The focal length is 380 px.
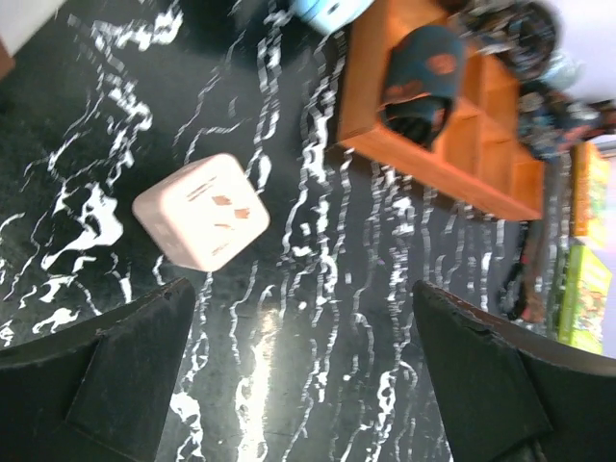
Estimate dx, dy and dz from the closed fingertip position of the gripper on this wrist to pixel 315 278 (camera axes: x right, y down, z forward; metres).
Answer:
(0.007, 0.021, 0.194)

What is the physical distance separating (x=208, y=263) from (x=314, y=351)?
15.9cm

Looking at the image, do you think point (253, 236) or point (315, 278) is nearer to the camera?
point (253, 236)

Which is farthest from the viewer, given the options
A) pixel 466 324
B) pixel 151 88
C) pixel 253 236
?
pixel 151 88

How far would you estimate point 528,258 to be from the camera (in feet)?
1.94

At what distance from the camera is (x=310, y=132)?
346mm

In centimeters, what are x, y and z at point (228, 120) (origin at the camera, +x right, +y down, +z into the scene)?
(-6.4, -9.0, 29.7)

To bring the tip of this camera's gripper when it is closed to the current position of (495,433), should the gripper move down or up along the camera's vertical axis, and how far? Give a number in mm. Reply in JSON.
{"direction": "down", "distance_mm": 26}

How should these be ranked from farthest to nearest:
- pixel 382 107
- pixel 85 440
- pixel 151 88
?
pixel 382 107 → pixel 151 88 → pixel 85 440

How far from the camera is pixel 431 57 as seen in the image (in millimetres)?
302

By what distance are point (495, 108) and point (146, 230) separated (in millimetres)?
453

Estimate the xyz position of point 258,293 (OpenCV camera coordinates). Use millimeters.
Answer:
(-42, 48, 307)

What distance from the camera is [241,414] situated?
0.963 ft

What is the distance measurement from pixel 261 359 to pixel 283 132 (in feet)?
0.63

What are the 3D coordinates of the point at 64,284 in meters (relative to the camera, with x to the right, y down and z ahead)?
(-0.149, 0.030, 0.227)

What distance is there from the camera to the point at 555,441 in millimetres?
67

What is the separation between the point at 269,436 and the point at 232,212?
0.654 ft

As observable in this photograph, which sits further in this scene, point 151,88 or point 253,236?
point 151,88

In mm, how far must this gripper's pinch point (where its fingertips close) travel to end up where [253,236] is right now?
100

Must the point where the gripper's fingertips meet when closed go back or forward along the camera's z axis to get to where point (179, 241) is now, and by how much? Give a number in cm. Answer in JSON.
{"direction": "forward", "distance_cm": 7.1}

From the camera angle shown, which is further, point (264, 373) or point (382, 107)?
point (382, 107)

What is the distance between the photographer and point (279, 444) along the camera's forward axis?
0.31 m

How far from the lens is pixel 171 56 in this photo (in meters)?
0.27

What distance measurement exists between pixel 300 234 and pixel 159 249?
12.3 centimetres

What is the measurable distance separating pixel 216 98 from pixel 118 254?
0.14m

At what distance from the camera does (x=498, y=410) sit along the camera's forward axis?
0.08 m

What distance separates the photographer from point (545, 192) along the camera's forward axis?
0.66 m
